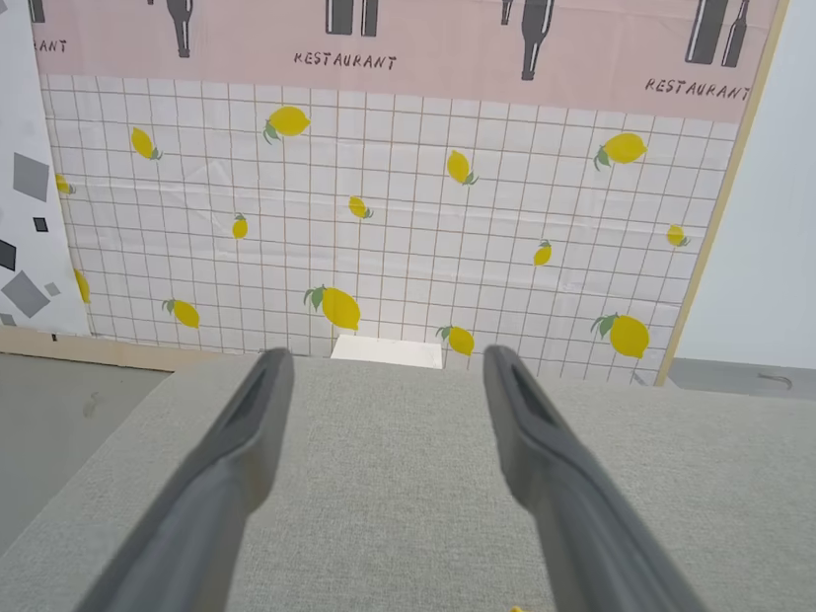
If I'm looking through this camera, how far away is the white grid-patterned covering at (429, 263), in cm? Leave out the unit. 93.0
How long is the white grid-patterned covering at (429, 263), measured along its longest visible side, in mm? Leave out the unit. 1215
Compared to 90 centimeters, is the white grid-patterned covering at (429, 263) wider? No
